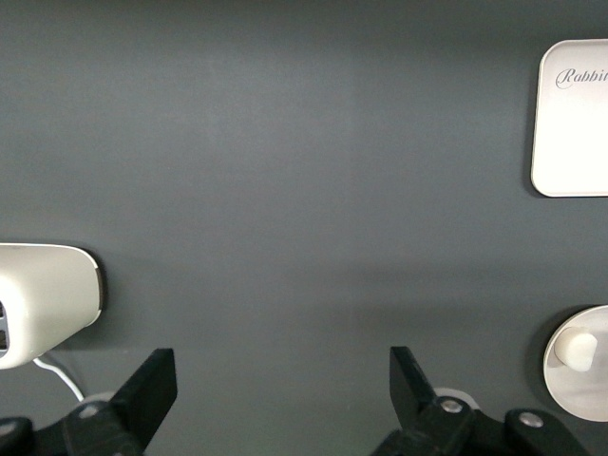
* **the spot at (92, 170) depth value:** 57 cm
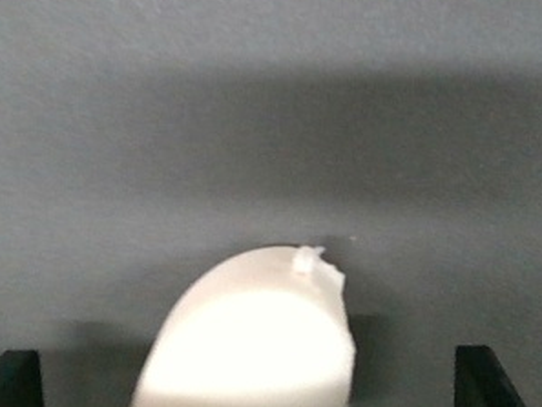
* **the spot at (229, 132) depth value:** 15 cm
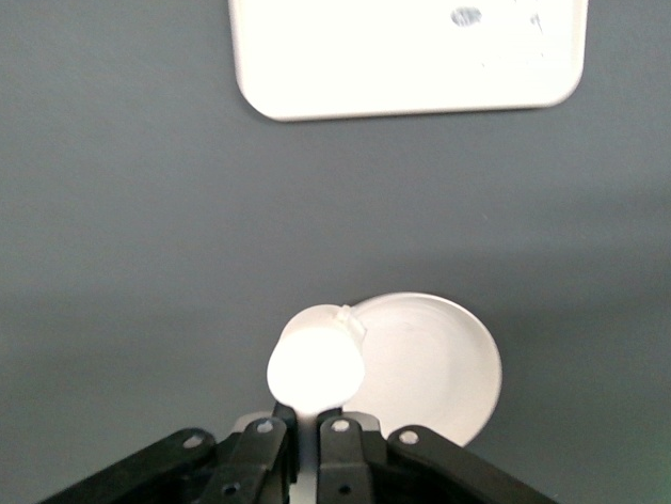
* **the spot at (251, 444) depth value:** 11 cm
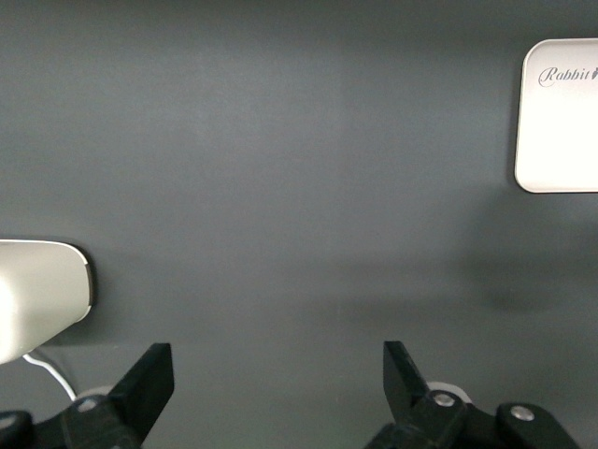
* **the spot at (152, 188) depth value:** 57 cm
